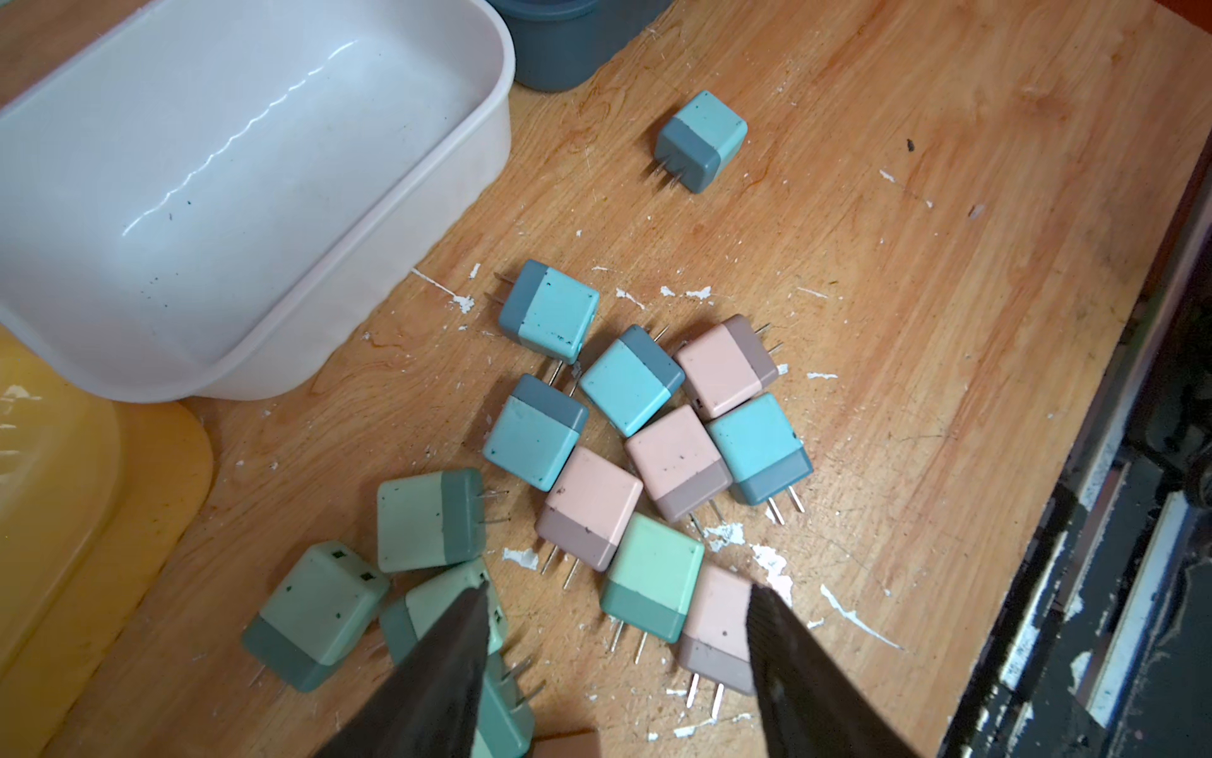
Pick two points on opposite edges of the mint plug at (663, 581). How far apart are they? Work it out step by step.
True size ≈ 4.1 cm
Edges: (613, 560), (692, 594)
Apparent size = √((692 - 613)² + (594 - 560)²) = 86 px
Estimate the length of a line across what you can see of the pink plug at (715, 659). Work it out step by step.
True size ≈ 7.7 cm
Edges: (713, 566), (717, 718)
Apparent size = √((717 - 713)² + (718 - 566)²) = 152 px
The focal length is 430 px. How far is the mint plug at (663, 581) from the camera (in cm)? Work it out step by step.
Distance from the camera = focal length · true size / apparent size = 430 · 4.1 / 86 = 20.5 cm
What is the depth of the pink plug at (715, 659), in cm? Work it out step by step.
Distance from the camera = focal length · true size / apparent size = 430 · 7.7 / 152 = 21.8 cm
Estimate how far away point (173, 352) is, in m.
0.227
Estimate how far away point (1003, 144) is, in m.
0.312
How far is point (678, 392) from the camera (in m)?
0.254
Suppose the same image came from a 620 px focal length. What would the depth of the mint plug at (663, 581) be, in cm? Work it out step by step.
Distance from the camera = focal length · true size / apparent size = 620 · 4.1 / 86 = 29.6 cm
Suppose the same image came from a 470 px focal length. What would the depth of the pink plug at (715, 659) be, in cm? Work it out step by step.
Distance from the camera = focal length · true size / apparent size = 470 · 7.7 / 152 = 23.8 cm
